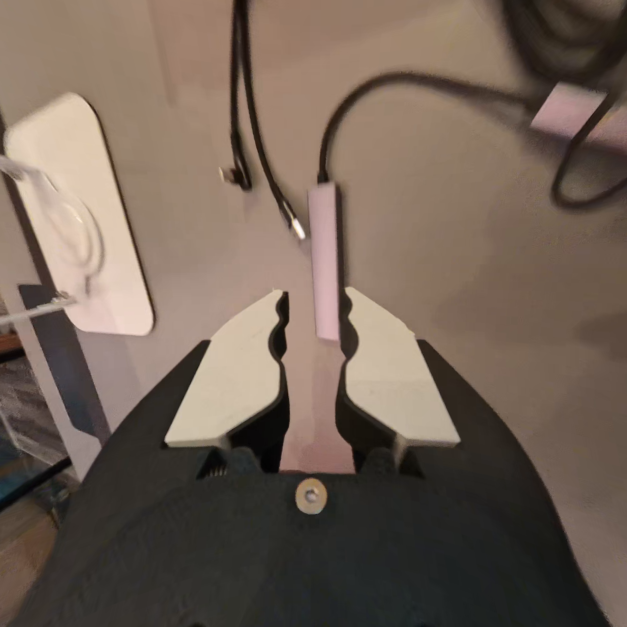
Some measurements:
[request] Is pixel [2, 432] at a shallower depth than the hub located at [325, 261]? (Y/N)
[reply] N.
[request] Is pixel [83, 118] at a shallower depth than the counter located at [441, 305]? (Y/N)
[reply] N.
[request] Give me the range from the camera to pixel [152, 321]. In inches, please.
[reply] 11.0
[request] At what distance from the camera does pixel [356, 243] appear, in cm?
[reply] 17.5
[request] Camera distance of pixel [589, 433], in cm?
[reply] 15.3
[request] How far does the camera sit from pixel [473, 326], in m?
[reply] 0.161
